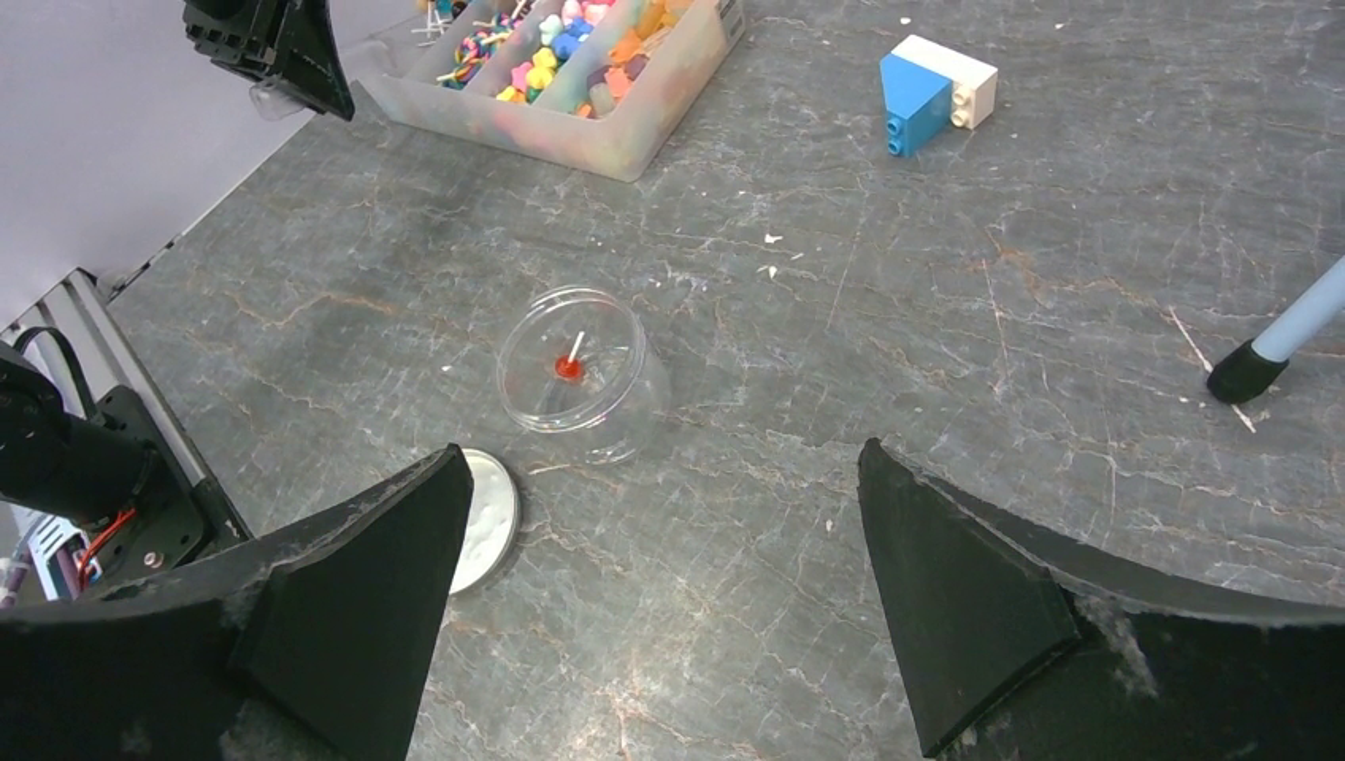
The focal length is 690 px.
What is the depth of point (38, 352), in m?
0.610
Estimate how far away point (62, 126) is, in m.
0.606
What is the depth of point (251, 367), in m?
0.515
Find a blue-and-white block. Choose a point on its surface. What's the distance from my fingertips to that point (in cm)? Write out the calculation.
Where the fingertips would meet: at (661, 460), depth ≈ 15.0 cm
Blue-and-white block: at (917, 91), depth ≈ 40.2 cm
Forward = object depth - fingertip depth = 40.2 - 15.0 = 25.2 cm
Right of the fingertips ≈ 14.8 cm
Down from the fingertips ≈ -18.9 cm
Distance = sqrt(forward^2 + right^2 + down^2) = sqrt(25.2^2 + 14.8^2 + (-18.9)^2) = 34.8 cm
